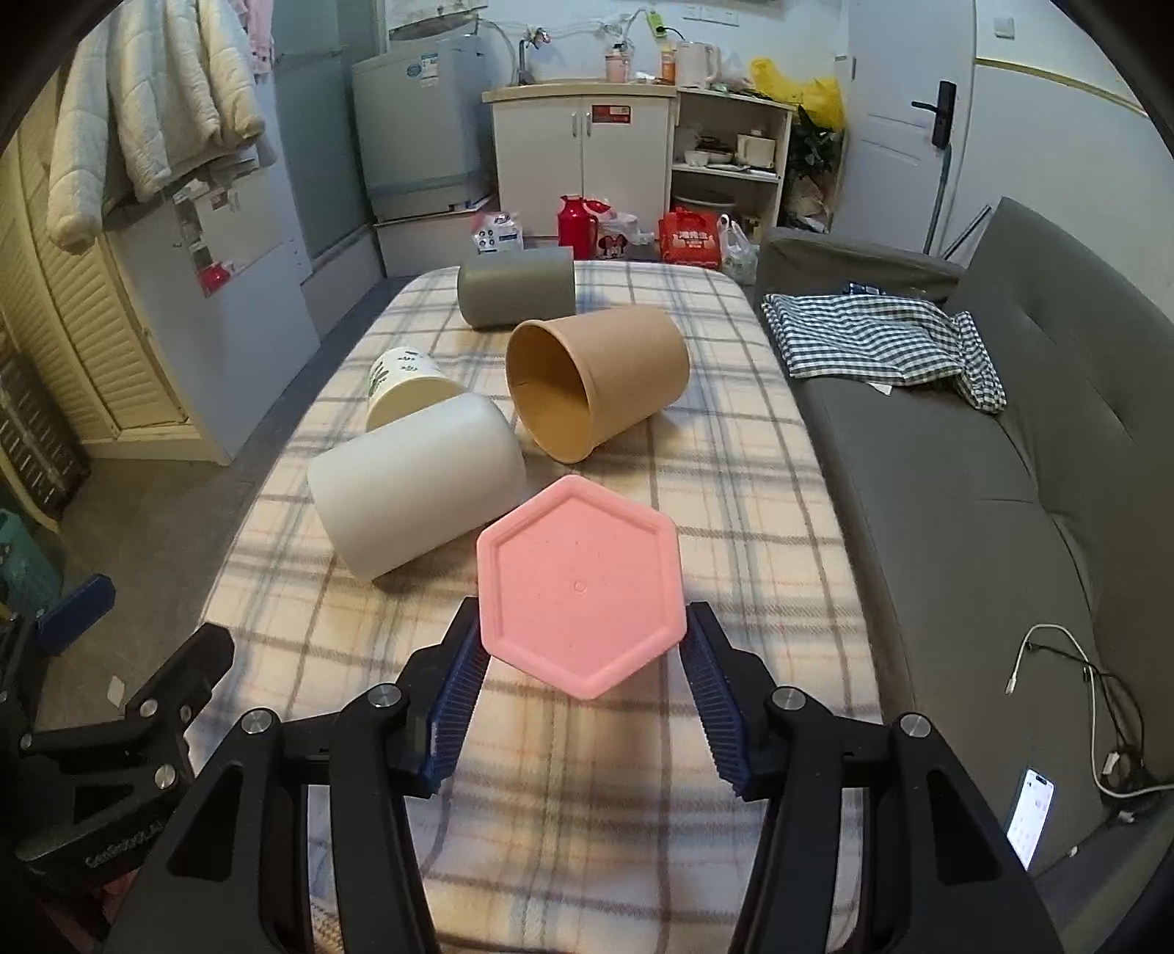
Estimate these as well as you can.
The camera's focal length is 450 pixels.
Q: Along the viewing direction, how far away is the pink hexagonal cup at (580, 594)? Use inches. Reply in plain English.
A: Close to 4.0 in.
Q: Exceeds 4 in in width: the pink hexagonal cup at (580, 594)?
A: nope
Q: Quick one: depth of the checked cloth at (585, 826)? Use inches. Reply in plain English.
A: Its depth is about 6.0 in.
